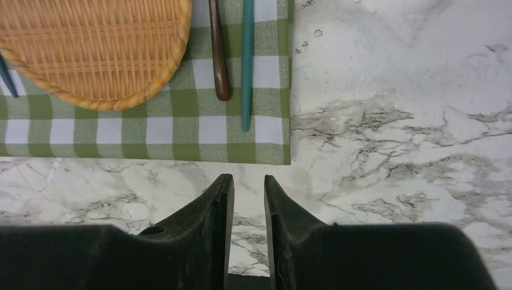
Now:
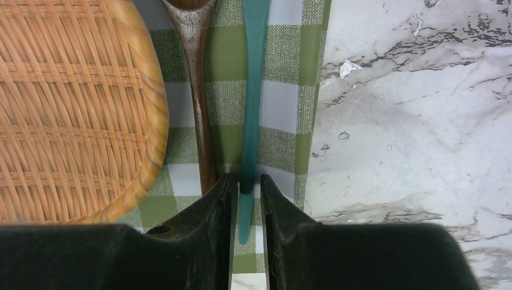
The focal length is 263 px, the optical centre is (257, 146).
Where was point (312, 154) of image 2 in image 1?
[296, 51]
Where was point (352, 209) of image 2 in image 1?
[334, 106]
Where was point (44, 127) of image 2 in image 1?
[117, 24]
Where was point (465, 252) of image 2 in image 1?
[444, 160]
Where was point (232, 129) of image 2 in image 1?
[236, 27]
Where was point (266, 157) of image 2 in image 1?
[259, 48]
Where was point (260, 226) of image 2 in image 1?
[258, 115]
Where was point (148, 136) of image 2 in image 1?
[178, 19]
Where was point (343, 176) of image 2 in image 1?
[322, 72]
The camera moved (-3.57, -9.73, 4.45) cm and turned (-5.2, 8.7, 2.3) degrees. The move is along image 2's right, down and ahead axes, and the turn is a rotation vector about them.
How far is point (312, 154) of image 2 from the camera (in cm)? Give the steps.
Same point in image 1: (296, 51)
Lens distortion: small
Without the rotation = (296, 51) rotated by (5.2, -8.7, -2.3) degrees = (252, 23)
Shift in y = 23 − 154 = -131 px
Pixels from centre = 23 − 146 = -123 px
Depth = (focal length × move down − pixels from centre × move ahead) / shift = (263 × (-9.73) − (-123) × 4.45) / (-131) = (-2558.99 − (-547.35)) / (-131) = -2011.64 / (-131) = 15.4 cm
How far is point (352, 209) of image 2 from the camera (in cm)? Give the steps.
Same point in image 1: (334, 106)
Lens distortion: small
Without the rotation = (334, 106) rotated by (5.2, -8.7, -2.3) degrees = (291, 81)
Shift in y = 81 − 209 = -128 px
Pixels from centre = 81 − 146 = -65 px
Depth = (focal length × move down − pixels from centre × move ahead) / shift = (263 × (-9.73) − (-65) × 4.45) / (-128) = (-2558.99 − (-289.25)) / (-128) = -2269.74 / (-128) = 17.7 cm
